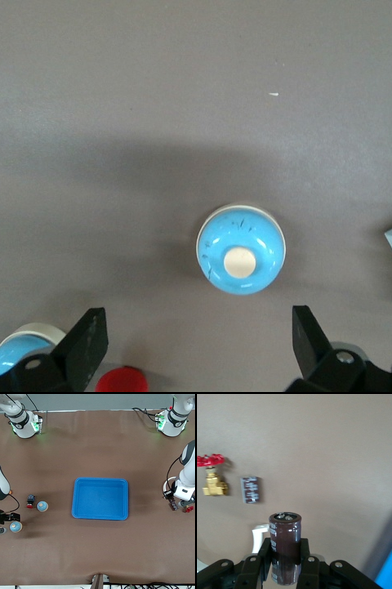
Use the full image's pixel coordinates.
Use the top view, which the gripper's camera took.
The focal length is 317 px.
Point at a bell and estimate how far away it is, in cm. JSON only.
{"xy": [240, 261], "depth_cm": 19.6}
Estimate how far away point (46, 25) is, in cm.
22.9
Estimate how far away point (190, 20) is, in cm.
22.1
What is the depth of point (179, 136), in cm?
23.0
